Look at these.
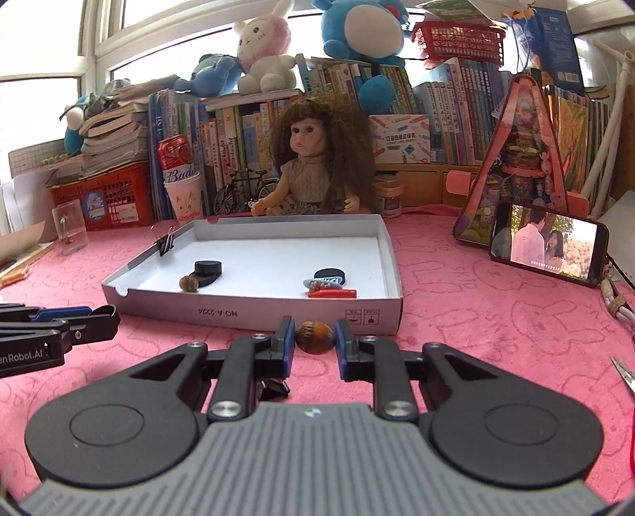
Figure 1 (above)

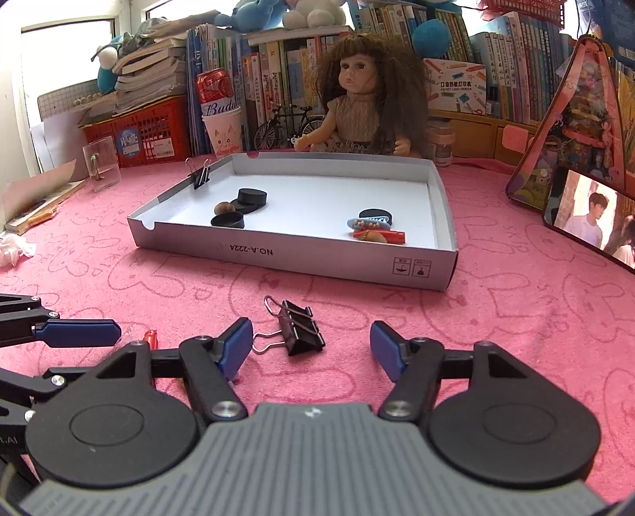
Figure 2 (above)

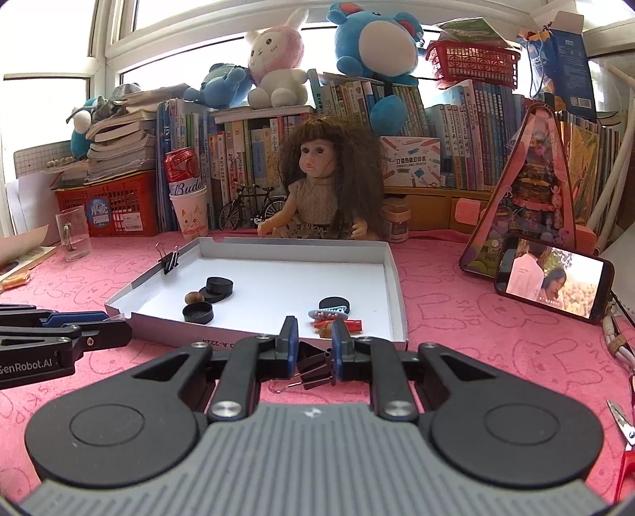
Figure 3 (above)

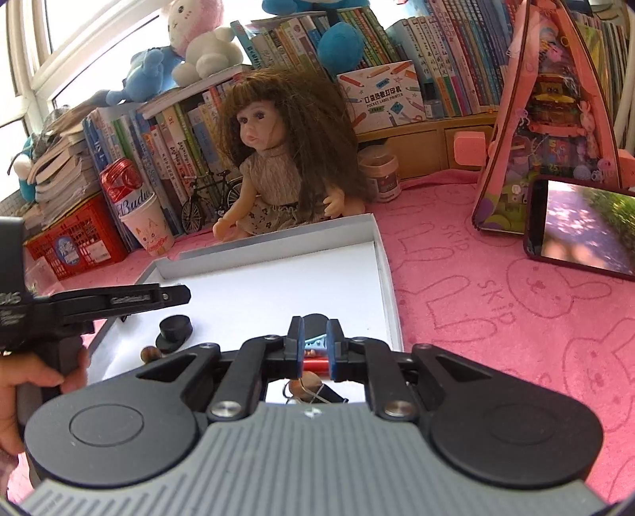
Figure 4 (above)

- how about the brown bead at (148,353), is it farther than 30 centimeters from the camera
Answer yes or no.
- no
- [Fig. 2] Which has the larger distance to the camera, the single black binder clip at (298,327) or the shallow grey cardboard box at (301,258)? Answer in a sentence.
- The more distant is the shallow grey cardboard box.
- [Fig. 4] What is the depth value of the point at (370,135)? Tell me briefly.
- Somewhere near 41.2 centimeters.
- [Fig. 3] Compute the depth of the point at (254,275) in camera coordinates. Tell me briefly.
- 40.1 centimeters or so.
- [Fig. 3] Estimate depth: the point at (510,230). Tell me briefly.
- Depth: 34.0 centimeters.
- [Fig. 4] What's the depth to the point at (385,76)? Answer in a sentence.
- It's roughly 37.0 centimeters from the lens.
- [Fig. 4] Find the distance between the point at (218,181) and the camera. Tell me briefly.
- Close to 48.9 centimeters.
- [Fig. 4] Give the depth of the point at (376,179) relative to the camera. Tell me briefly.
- 38.8 centimeters or so.
